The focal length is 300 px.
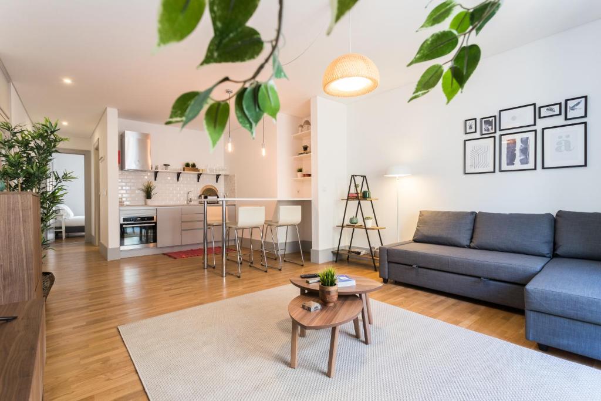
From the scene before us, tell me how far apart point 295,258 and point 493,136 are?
3.30m

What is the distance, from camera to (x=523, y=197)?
3.30 m

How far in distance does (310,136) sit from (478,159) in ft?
9.08

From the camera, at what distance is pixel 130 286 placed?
139 inches

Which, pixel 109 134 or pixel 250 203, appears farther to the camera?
pixel 250 203

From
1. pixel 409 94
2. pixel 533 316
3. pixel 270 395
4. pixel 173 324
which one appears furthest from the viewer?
pixel 409 94

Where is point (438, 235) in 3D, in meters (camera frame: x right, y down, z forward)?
(1.65, 0.42, 3.63)

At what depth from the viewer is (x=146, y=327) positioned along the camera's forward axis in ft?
7.95

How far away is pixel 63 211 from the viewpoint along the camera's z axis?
8188 millimetres

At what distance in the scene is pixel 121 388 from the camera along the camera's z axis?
1690 mm

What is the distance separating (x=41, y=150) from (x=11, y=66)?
4.47ft

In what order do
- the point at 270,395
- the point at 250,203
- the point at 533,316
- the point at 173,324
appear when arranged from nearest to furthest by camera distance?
the point at 270,395
the point at 533,316
the point at 173,324
the point at 250,203

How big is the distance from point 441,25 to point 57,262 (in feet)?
20.6

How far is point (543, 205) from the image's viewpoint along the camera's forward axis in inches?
125

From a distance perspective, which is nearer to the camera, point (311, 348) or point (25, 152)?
point (311, 348)

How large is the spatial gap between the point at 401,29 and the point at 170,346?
3.34m

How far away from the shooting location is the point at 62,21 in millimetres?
2691

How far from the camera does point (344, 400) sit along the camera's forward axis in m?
1.56

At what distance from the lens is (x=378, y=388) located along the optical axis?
1.65 metres

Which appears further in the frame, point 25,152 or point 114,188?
point 114,188

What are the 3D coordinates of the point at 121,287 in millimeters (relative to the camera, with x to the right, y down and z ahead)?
(-2044, 1000, 3482)

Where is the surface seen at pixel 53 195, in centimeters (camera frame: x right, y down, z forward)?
(-254, -5, 312)

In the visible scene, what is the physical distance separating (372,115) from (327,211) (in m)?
1.66
